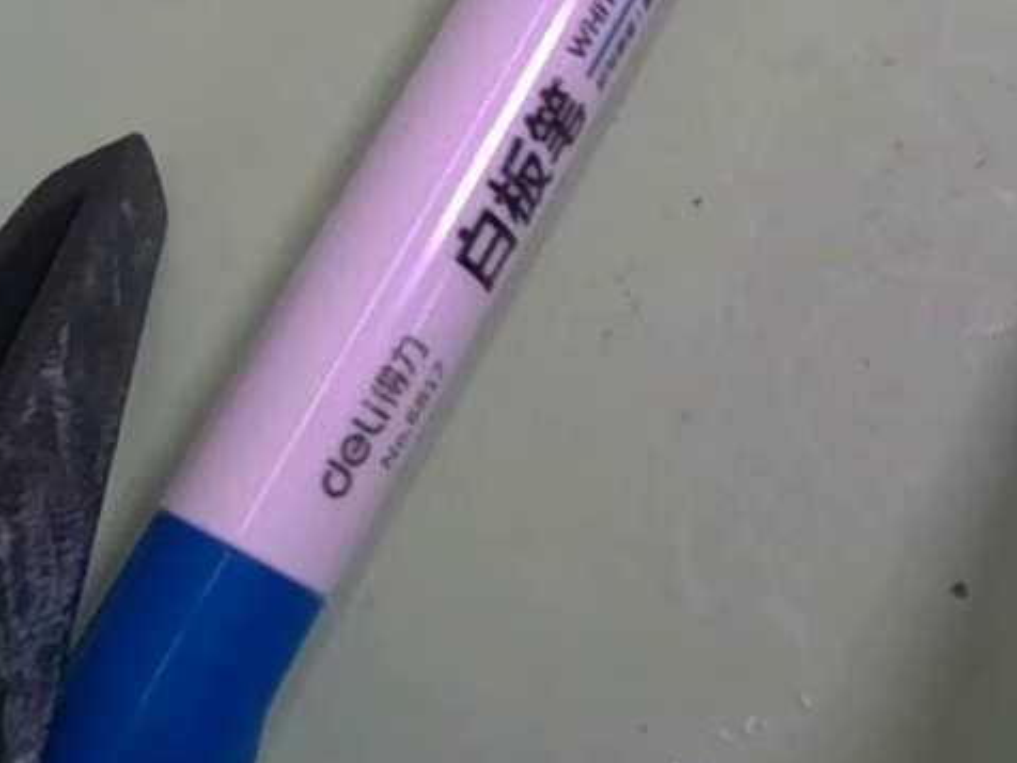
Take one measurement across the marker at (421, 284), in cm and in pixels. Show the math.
Actual span ≈ 1.4 cm
Opposite edges: (318, 230), (488, 320)
Span in pixels = √((488 - 318)² + (320 - 230)²) = 192 px
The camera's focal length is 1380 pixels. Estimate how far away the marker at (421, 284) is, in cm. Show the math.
Depth = focal length × actual span / span in pixels = 1380 × 1.4 / 192 = 10.1 cm
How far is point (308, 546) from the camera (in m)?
0.10
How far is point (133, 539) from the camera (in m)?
0.10
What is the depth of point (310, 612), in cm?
10.0
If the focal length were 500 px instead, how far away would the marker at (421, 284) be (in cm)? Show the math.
Depth = focal length × actual span / span in pixels = 500 × 1.4 / 192 = 3.6 cm
